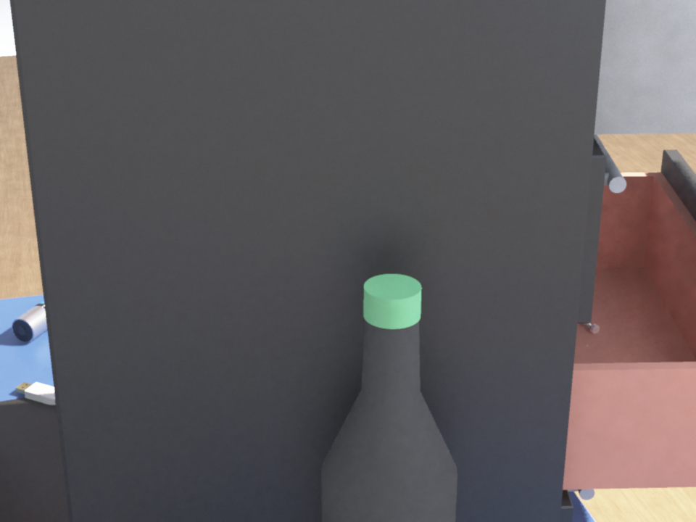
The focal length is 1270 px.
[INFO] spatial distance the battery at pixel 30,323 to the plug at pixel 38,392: 10.8 centimeters
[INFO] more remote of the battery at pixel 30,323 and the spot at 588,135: the battery at pixel 30,323
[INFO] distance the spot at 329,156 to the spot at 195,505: 23.9 centimeters
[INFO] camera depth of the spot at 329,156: 67.6 centimeters
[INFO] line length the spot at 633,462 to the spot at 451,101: 27.0 centimeters
